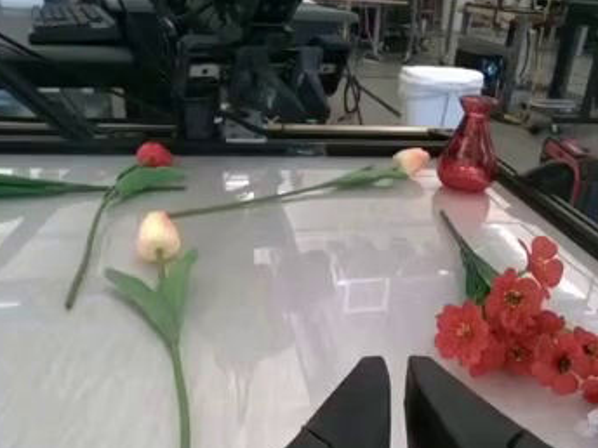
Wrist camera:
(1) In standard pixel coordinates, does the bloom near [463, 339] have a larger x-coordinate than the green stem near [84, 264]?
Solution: yes
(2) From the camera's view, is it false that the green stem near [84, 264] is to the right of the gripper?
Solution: yes
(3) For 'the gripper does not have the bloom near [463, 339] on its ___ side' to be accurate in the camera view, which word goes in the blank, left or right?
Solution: left
